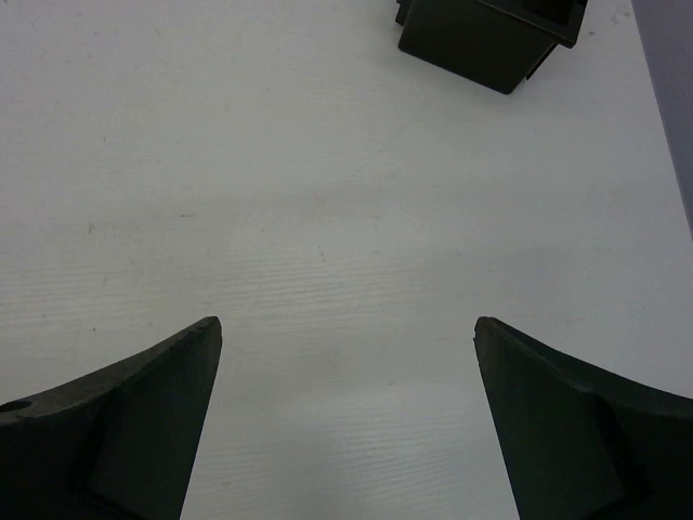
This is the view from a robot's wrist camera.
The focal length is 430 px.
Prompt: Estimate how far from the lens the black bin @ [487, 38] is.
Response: roughly 30.4cm

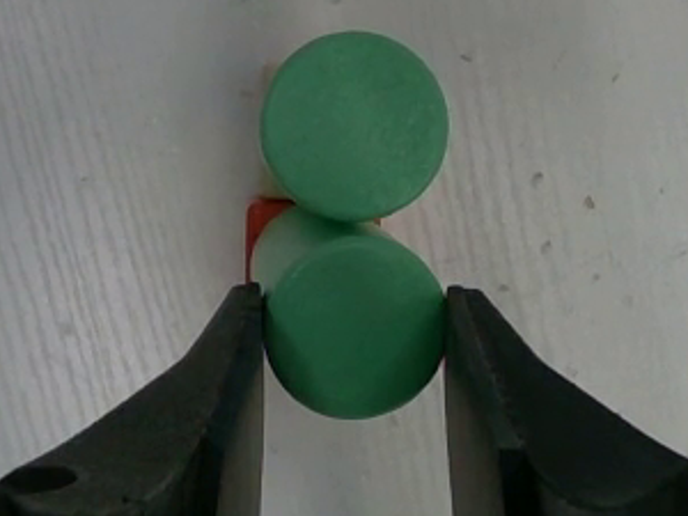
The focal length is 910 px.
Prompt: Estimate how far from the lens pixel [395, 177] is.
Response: roughly 13.5cm

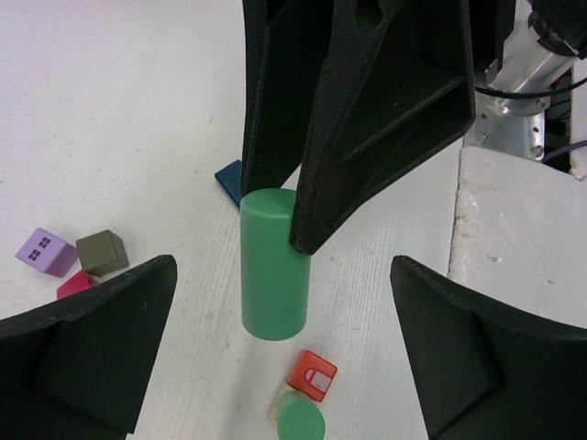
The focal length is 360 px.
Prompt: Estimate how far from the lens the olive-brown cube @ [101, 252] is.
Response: roughly 29.8cm

